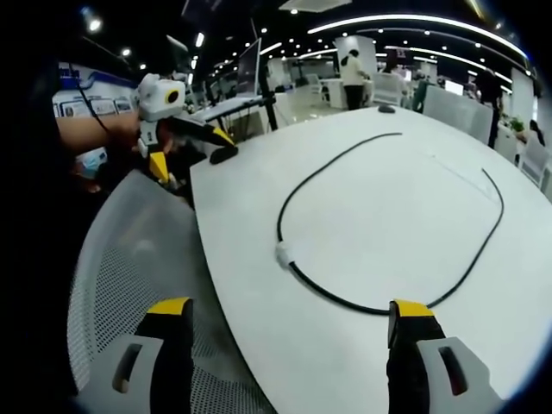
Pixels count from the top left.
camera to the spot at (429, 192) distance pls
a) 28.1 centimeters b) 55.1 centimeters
a
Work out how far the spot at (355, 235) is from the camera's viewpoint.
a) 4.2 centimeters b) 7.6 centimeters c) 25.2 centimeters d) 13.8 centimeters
c
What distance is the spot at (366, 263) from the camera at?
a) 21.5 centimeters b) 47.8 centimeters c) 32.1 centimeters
a
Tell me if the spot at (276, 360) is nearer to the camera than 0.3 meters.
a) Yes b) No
a
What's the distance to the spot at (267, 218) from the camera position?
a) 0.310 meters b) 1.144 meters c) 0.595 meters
a
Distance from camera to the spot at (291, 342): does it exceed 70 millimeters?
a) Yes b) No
a
